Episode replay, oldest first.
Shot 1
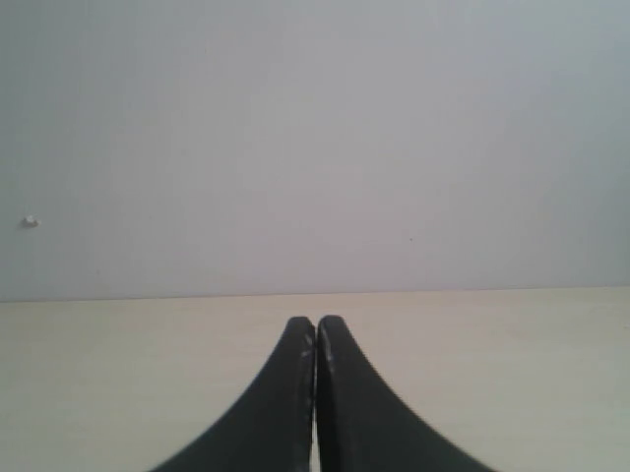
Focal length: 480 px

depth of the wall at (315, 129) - 619 millimeters
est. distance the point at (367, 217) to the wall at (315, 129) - 140 millimeters
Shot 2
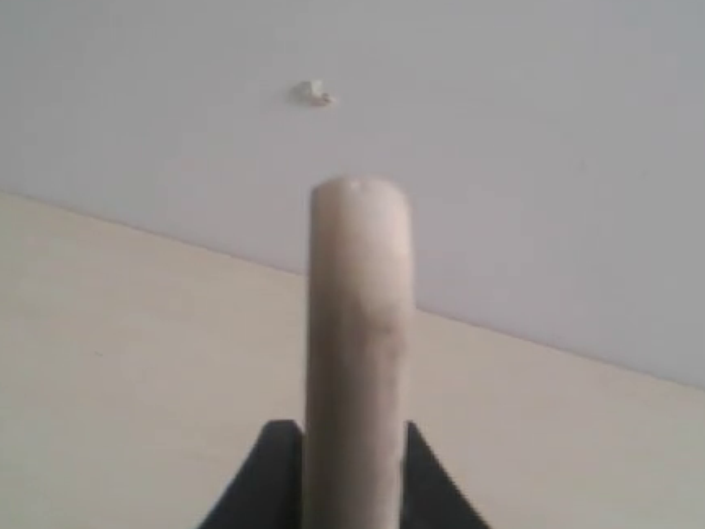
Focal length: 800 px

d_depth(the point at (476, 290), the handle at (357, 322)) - 458 millimeters
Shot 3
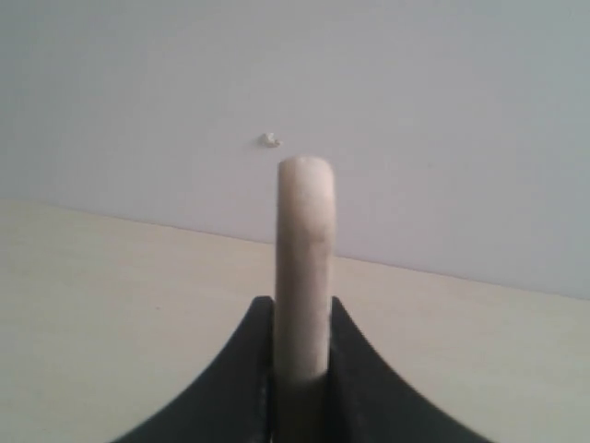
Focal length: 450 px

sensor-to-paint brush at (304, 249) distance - 80 millimeters
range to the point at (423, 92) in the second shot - 490 millimeters
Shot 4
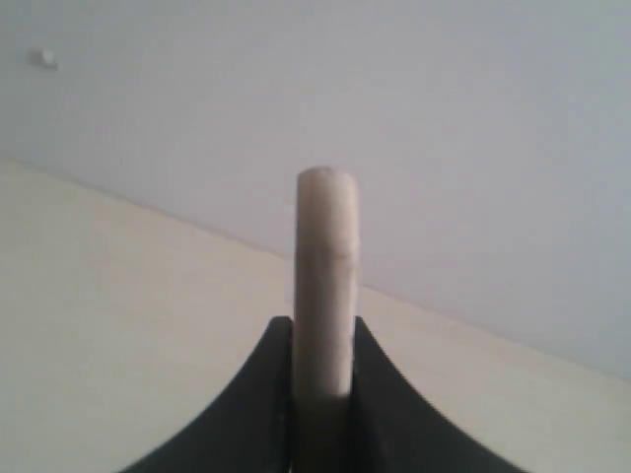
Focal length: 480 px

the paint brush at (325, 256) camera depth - 80 millimeters
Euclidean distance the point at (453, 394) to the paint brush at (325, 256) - 489 millimeters
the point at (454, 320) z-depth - 606 millimeters
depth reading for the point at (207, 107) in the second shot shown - 511 millimeters
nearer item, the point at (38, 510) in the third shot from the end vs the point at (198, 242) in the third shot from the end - The point at (38, 510) in the third shot from the end
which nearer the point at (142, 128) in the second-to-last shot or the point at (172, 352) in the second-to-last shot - The point at (172, 352) in the second-to-last shot
